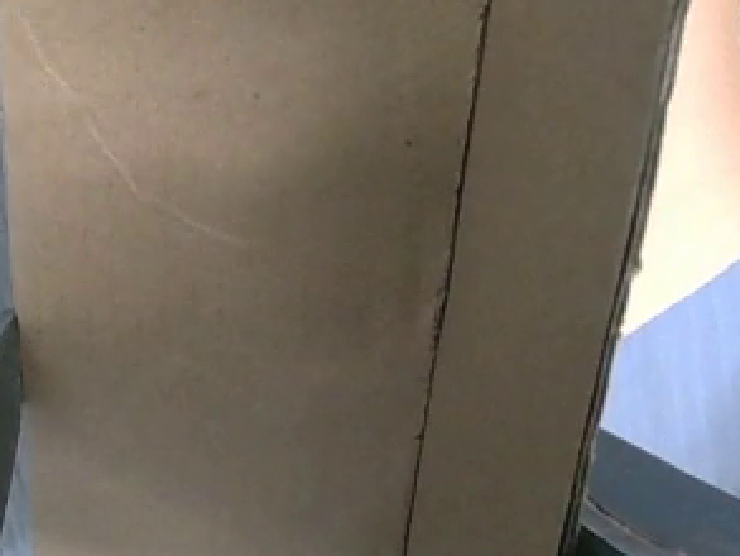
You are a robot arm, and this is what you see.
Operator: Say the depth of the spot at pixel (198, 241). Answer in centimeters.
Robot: Its depth is about 12.6 cm.
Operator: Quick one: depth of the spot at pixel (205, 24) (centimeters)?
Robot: I'd say 11.5 cm.
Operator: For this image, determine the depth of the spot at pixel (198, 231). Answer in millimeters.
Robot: 126 mm.
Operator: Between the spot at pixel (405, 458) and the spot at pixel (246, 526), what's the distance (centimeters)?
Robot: About 2.7 cm, straight-line.
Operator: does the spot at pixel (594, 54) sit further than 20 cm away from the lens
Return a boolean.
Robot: False
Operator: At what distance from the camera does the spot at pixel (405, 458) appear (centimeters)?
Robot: It's about 13.0 cm away.
